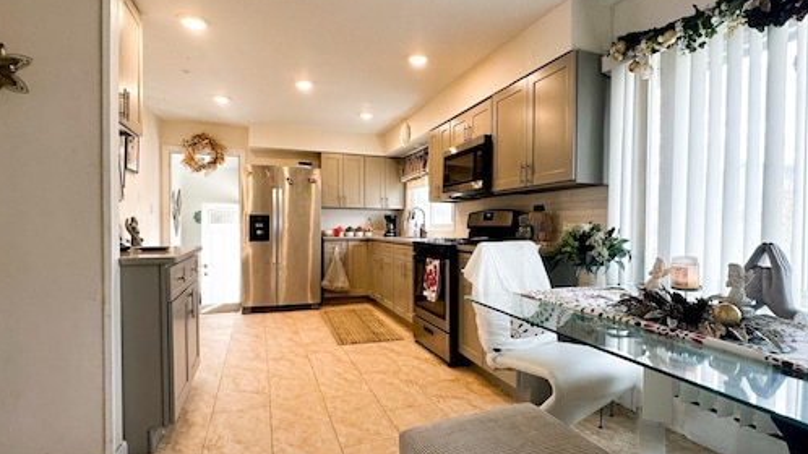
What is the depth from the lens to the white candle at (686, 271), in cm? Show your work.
Edge pixels: (684, 256), (684, 291)
Real size parallel to the image plane ≈ 12.8 cm
Apparent size = 291 − 256 = 35 px
Focal length ≈ 400 px
Depth = focal length × real size / apparent size = 400 × 12.8 / 35 = 146.3 cm
